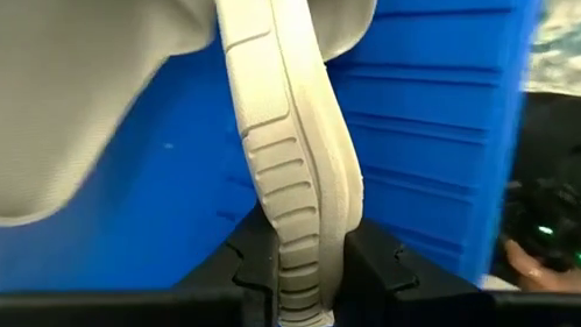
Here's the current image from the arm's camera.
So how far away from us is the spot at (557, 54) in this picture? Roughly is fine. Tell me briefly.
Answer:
The camera is separated from the spot at (557, 54) by 57 inches.
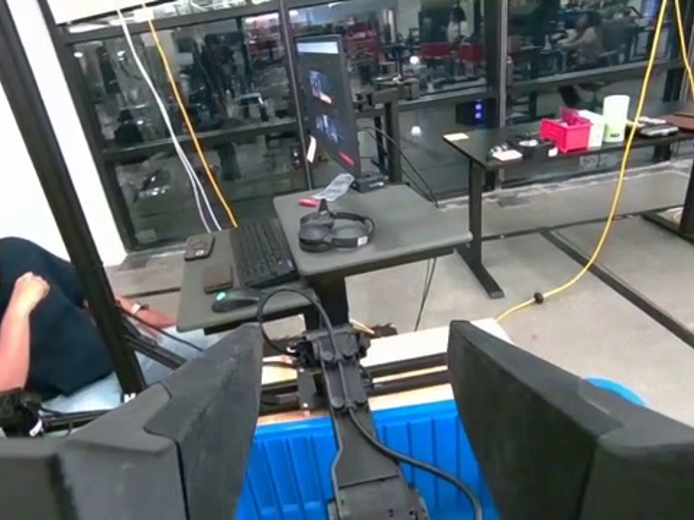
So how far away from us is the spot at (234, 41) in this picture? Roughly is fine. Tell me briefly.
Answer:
The camera is separated from the spot at (234, 41) by 137 inches.
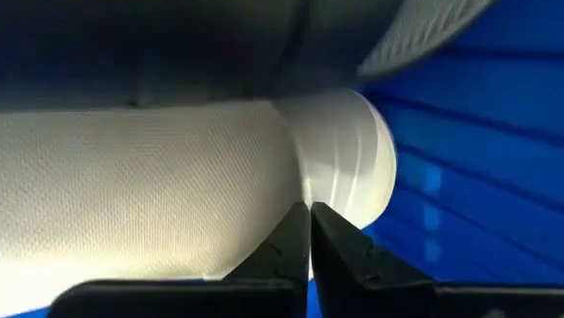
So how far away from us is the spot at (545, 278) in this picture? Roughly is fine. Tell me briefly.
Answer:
The camera is separated from the spot at (545, 278) by 6 inches.
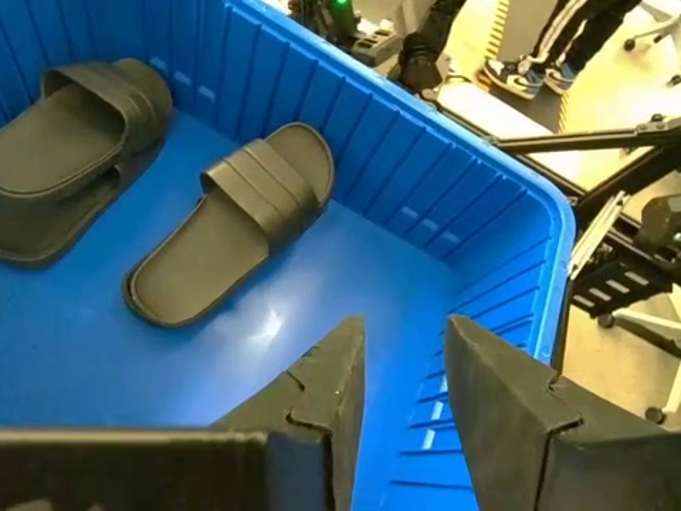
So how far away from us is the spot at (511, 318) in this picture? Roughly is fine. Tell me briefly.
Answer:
The camera is separated from the spot at (511, 318) by 18 inches.
